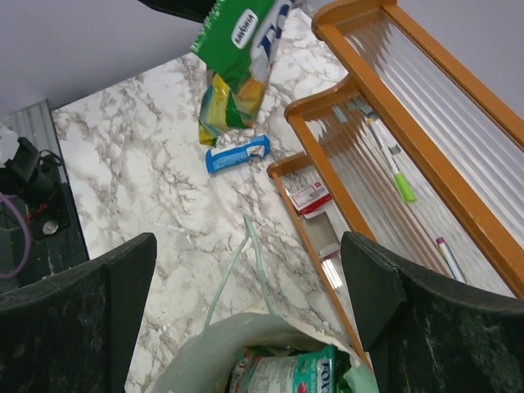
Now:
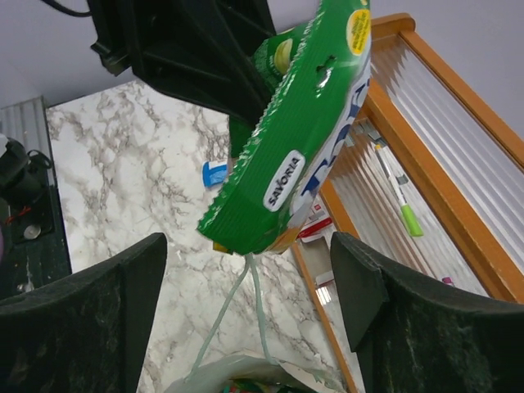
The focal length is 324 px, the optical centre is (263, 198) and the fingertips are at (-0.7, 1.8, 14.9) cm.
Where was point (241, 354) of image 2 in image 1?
[248, 311]
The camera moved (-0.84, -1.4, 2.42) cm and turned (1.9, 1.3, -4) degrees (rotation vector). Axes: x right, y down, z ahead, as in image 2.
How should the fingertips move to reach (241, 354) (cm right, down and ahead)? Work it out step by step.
Match in image 1: (248, 311)
Lens distortion: small
Without the rotation = (248, 311) rotated by (-1.9, -1.3, 4) degrees = (232, 322)
Disparity in y = 322 - 354 = -32 px
Pixels from centre = 322 - 198 = 124 px
Depth = (focal length · move down - pixels from centre · move ahead) / disparity = (324 · (-1.4) - 124 · 2.42) / (-32) = (-453.6 - 300.08) / (-32) = -753.68 / (-32) = 23.6 cm
Right of the camera = (x - centre x) · depth / focal length = (241 - 263) · 23.6 / 324 = -1.6 cm
Down from the camera = (y - centre y) · depth / focal length = (354 - 198) · 23.6 / 324 = 11.4 cm
From the fingertips = (right, down, depth) - fingertips = (-1.6, 11.4, 23.6) - (-0.7, 1.8, 14.9) = (-0.9, 9.6, 8.7) cm
Between the fingers? no
